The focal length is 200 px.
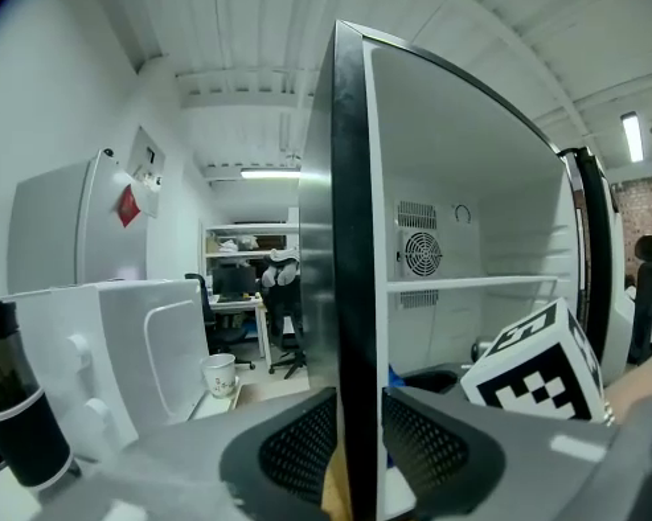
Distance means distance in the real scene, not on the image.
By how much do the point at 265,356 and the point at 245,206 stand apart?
2.851 metres

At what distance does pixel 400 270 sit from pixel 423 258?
51 millimetres

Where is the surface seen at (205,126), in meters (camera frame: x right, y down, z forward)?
(-1.563, -1.726, 2.220)

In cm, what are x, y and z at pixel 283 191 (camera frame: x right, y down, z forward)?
(-83.6, -135.6, 387.5)

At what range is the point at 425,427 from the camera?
5.4 centimetres

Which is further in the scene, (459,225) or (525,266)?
(459,225)

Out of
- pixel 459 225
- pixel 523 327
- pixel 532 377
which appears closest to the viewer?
pixel 532 377

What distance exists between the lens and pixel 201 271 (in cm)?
292.3

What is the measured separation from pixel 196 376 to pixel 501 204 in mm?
719

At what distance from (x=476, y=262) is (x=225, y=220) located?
14.560 ft

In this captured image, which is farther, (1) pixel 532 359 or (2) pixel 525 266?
(2) pixel 525 266

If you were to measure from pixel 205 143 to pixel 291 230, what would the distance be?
1.897m

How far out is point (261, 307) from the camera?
2.172m

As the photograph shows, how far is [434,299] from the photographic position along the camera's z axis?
1.136 feet

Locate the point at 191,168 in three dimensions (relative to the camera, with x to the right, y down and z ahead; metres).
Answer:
(-1.995, -1.375, 2.654)

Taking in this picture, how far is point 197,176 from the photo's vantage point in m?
2.951

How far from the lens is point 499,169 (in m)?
0.259

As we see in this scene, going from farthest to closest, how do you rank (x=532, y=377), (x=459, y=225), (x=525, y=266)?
(x=459, y=225) > (x=525, y=266) > (x=532, y=377)

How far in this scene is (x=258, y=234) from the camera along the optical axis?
139.97 inches

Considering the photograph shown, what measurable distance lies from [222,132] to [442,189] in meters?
3.073

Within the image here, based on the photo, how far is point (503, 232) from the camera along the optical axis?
0.315 m

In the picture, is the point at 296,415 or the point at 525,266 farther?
the point at 525,266

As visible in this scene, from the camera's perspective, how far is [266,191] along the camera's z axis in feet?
12.598
